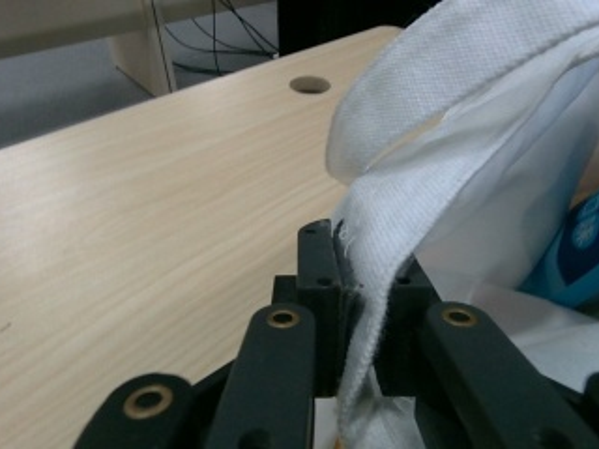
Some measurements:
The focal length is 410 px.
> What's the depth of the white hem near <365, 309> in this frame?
84 mm
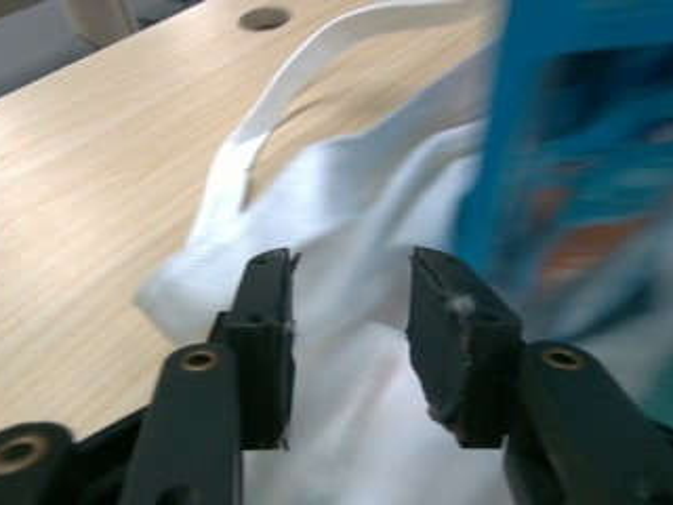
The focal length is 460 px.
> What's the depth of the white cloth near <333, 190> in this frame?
235 mm
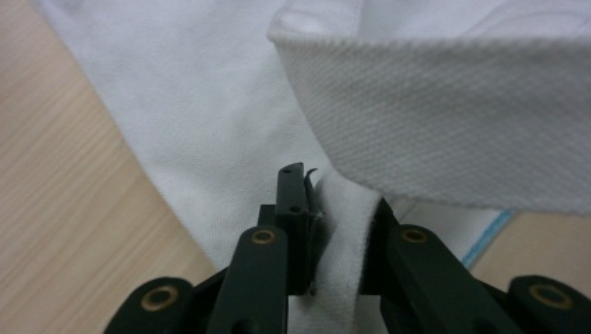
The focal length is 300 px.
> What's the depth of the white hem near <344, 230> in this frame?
83 mm
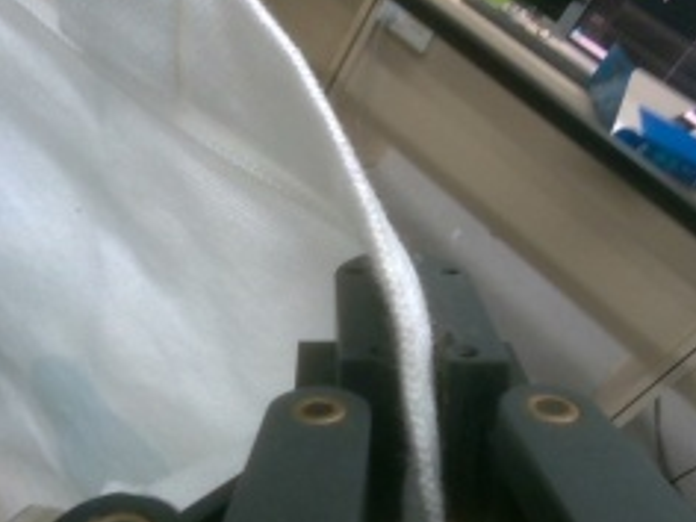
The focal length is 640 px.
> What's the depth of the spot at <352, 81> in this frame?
1936 mm
